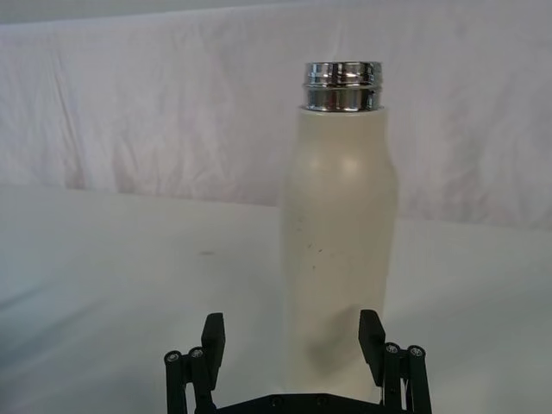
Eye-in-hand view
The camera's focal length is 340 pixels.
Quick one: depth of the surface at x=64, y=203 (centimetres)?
The surface at x=64, y=203 is at a depth of 62.5cm.
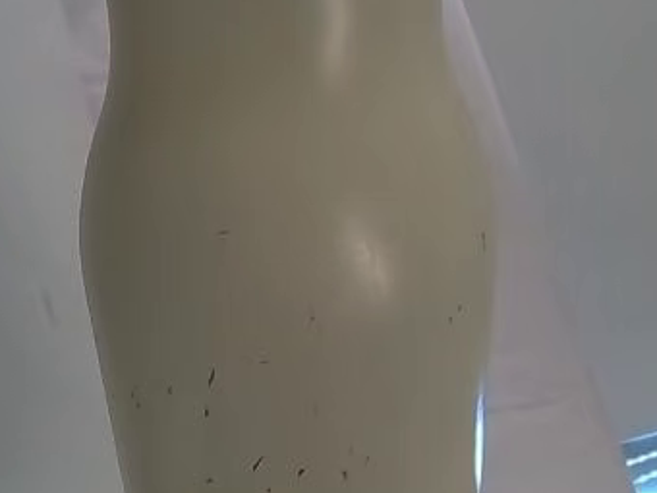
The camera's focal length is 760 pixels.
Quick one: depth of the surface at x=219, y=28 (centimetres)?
The surface at x=219, y=28 is at a depth of 9.5cm.
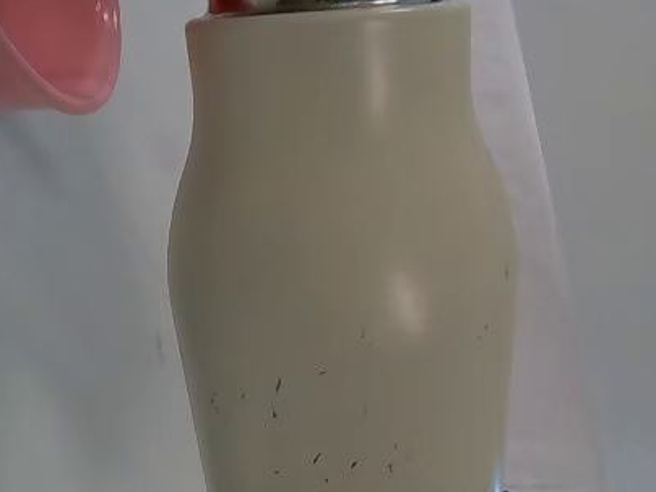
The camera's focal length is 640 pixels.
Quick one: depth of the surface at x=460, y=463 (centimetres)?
The surface at x=460, y=463 is at a depth of 11.5cm.
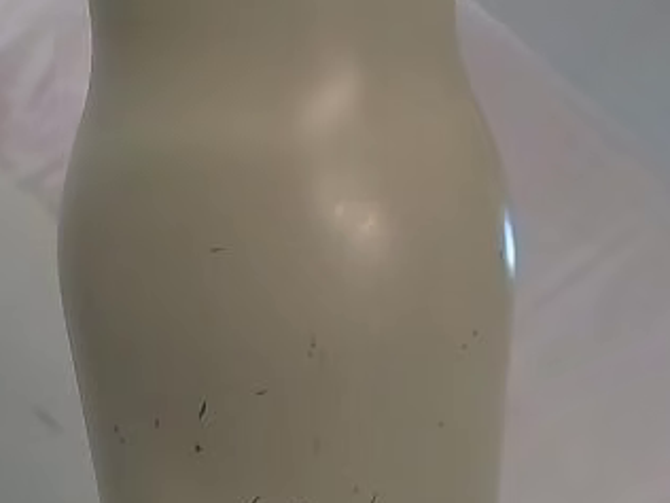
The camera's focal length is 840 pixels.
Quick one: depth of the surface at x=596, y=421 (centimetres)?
The surface at x=596, y=421 is at a depth of 53.4cm.
